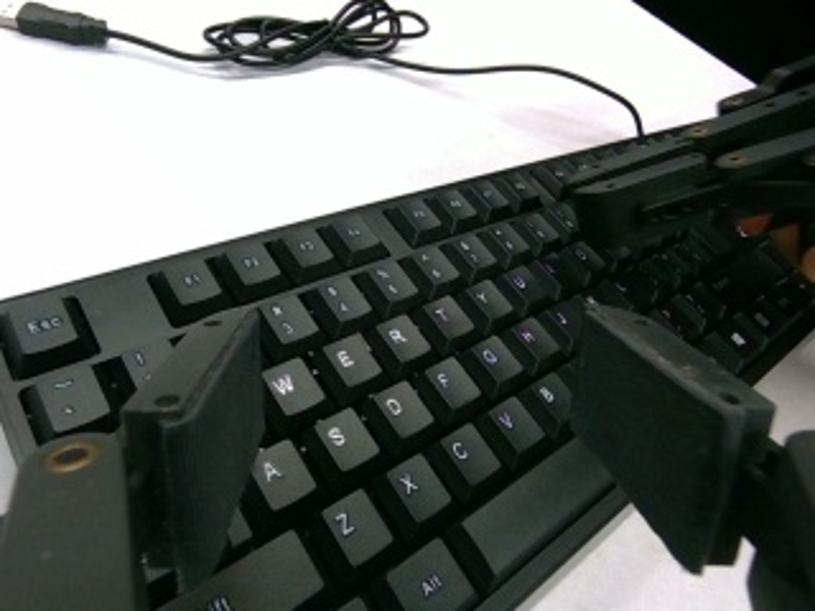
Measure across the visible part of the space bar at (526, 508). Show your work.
Physical size ≈ 1.6 cm
Edges: (511, 488), (549, 538)
Apparent size = √((549 - 511)² + (538 - 488)²) = 63 px
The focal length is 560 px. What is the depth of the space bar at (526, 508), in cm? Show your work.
Depth = focal length · physical size / apparent size = 560 · 1.6 / 63 = 14.2 cm
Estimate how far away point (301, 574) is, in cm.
11.8
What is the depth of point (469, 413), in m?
0.16
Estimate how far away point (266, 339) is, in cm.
15.4
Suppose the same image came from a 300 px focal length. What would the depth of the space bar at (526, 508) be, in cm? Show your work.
Depth = focal length · physical size / apparent size = 300 · 1.6 / 63 = 7.6 cm
